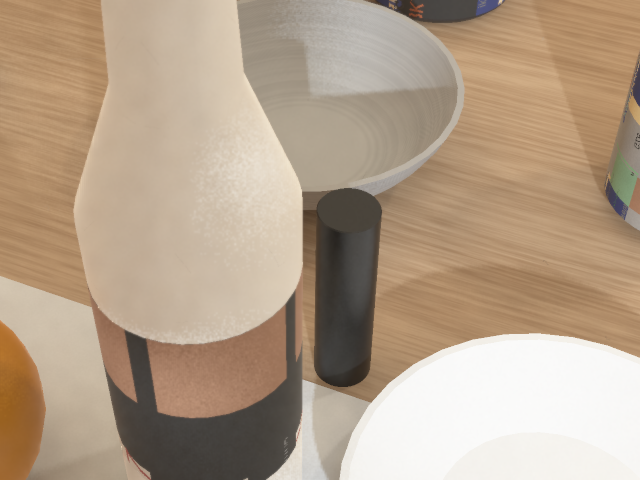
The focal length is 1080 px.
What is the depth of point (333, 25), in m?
0.532
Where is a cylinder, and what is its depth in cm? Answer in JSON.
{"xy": [345, 284], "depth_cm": 37.2}
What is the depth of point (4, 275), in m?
0.453
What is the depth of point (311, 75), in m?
0.535
